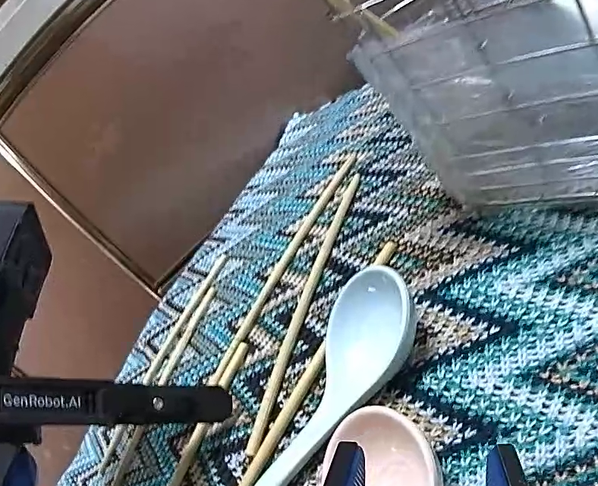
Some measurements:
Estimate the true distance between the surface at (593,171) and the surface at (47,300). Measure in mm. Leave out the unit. 616
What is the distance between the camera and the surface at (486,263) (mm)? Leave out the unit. 186
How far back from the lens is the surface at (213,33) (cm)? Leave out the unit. 47.6
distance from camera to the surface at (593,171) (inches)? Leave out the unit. 6.1
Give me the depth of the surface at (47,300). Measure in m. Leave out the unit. 0.562
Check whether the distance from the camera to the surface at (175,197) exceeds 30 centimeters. Yes.
